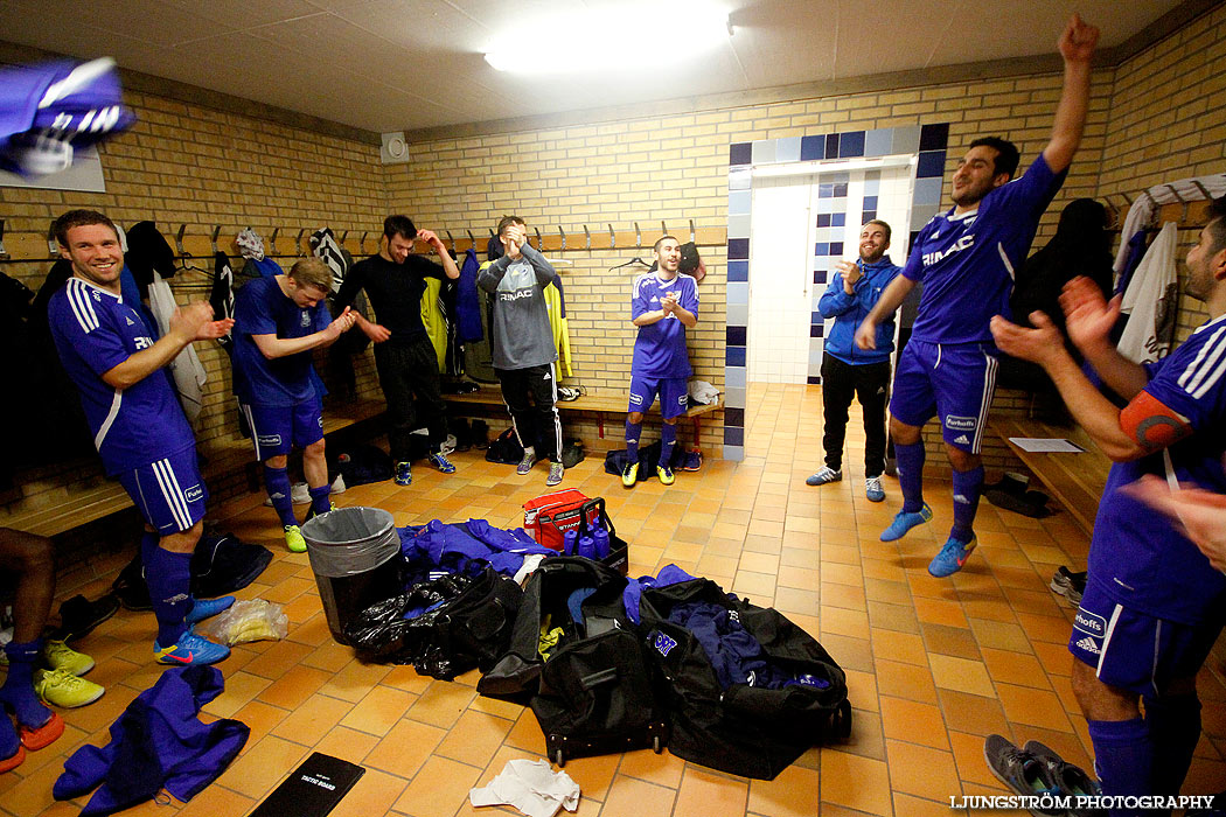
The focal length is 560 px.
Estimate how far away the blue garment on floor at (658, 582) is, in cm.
257.6
